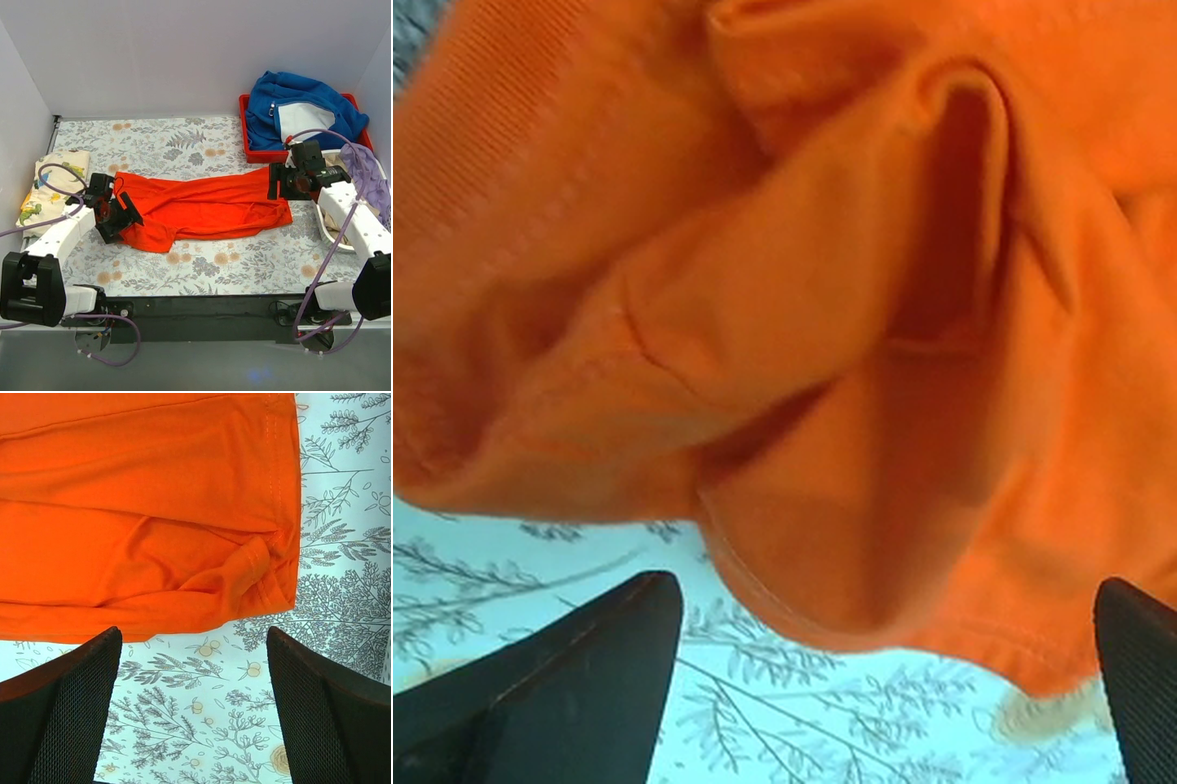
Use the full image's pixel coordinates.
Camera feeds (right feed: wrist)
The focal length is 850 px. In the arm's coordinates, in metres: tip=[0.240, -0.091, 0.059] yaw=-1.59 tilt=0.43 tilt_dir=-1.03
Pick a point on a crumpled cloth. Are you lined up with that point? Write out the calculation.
Crumpled cloth: at (1076, 249)
Going straight down, the gripper lands at: (838, 517)
Error right in the picture ≈ 0.036 m
Error up in the picture ≈ 0.055 m
Picture right, in the arm's axes = (cos(yaw), sin(yaw)) = (cos(-1.59), sin(-1.59)) = (-0.019, -1.000)
Picture up, in the arm's axes = (-sin(yaw), cos(yaw)) = (1.000, -0.019)
Move = error right × picture right + error up × picture up = 0.036 × (-0.019, -1.000) + 0.055 × (1.000, -0.019) = (0.054, -0.037) m
New position = tip + move = (0.240, -0.091) + (0.054, -0.037) = (0.294, -0.128) m
Length of the move = √(0.054² + (-0.037)²) = 0.065 m
Lined up (within 0.02 m)? 0.065 ≥ 0.02, so no
